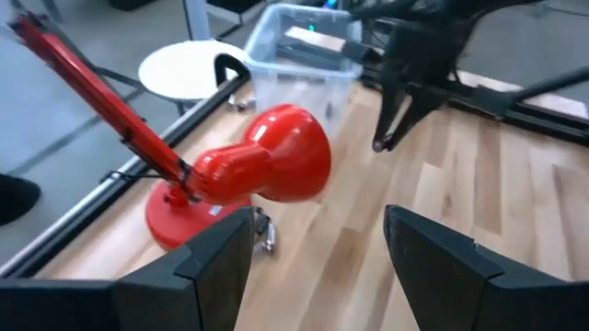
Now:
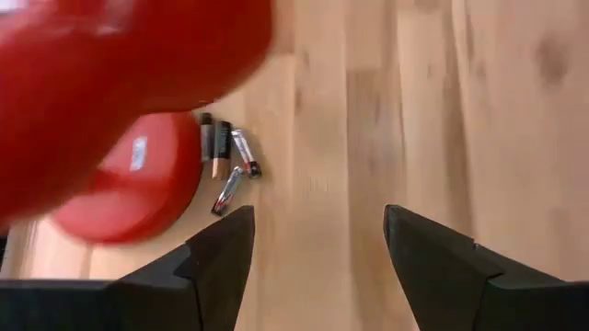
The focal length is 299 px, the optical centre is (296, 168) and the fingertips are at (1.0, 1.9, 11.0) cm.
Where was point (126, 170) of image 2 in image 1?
[205, 213]
